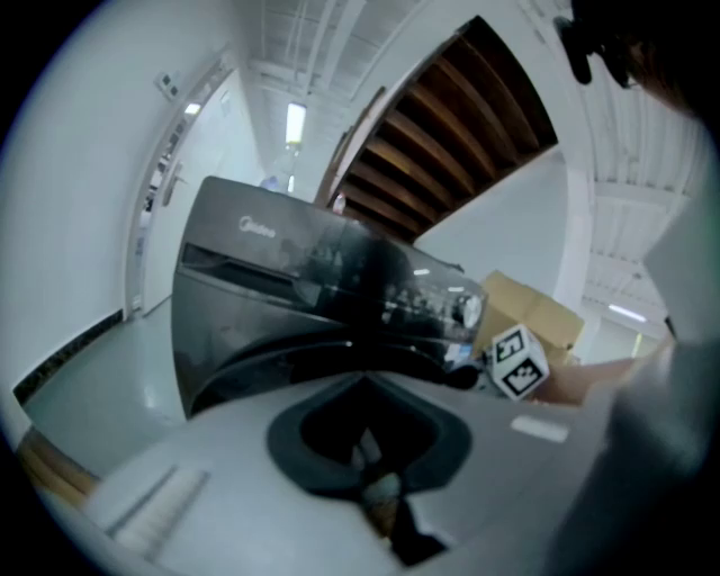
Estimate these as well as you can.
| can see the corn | no |
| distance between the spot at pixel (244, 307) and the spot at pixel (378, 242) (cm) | 19.2 |
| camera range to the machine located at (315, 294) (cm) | 20.7 |
